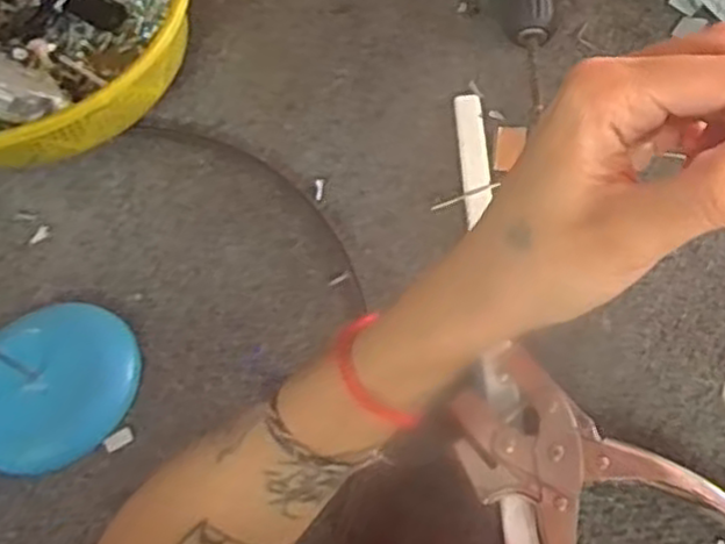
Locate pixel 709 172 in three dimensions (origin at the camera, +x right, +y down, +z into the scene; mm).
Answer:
(85, -24, 182)

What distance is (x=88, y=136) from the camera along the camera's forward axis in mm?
504

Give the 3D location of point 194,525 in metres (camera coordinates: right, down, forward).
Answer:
(-0.056, 0.091, 0.334)

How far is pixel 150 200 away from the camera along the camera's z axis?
521 millimetres

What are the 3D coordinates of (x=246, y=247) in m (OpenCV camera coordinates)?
(-0.061, -0.017, 0.497)

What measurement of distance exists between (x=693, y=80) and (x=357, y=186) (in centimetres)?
32.0

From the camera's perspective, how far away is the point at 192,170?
0.525 m

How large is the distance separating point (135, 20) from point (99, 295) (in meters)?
0.185

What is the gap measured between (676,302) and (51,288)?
0.347 meters

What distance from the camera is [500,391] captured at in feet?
1.349

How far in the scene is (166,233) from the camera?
51.0 centimetres

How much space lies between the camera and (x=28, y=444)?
0.456m

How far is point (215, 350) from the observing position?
18.63 inches

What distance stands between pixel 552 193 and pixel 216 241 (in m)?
0.319

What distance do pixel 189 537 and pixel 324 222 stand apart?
0.682 feet

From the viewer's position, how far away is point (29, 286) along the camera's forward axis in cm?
50.7

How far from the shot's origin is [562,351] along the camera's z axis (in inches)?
16.92
